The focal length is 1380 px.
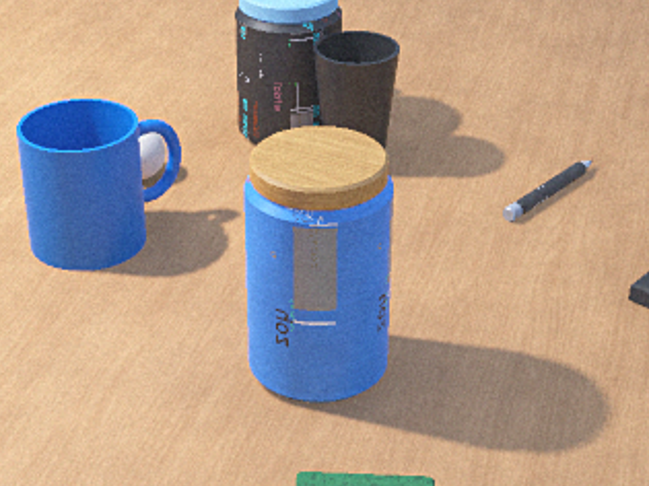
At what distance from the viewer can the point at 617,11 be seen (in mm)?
1383

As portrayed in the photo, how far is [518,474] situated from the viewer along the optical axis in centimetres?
78.8

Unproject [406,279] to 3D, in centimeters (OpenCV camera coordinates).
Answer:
(5.7, 2.5, 96.2)

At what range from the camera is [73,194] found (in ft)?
3.068

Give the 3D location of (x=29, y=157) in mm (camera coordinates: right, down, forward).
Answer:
(-200, -58, 933)

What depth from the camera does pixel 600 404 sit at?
0.843 meters

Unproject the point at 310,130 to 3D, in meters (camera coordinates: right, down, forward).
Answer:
(-0.009, -0.067, 0.823)

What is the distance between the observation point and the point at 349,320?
808 millimetres

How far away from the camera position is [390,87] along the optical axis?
1056 millimetres

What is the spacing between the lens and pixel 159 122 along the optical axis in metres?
0.989

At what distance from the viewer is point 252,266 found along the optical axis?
2.665 feet

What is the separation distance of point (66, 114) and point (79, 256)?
10.7 cm

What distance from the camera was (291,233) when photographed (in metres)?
0.776
